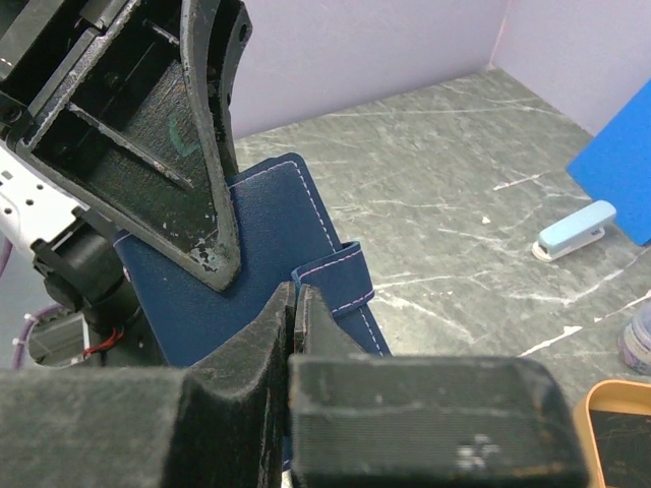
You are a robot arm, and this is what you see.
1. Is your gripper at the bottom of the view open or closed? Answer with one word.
Closed
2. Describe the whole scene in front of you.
My dark gripper fingers are at the bottom of the view, beside a navy blue wallet-like item with white stitching and a strap, and another black robotic gripper reaches in from the upper left. Behind them is a grey marble-patterned surface with a light blue and white stapler-like object, a bright blue flat item, part of a clear container and the corner of an orange-yellow tray. Pale lilac walls stand at the back.
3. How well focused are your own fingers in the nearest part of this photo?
The nearest parts of my fingers at the bottom look blurry.
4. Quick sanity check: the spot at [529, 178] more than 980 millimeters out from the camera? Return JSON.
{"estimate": false}
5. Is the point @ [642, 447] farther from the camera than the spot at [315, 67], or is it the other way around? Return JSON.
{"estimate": "spot at [315, 67]"}
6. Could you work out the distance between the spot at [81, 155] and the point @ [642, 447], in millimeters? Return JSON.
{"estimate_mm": 489}
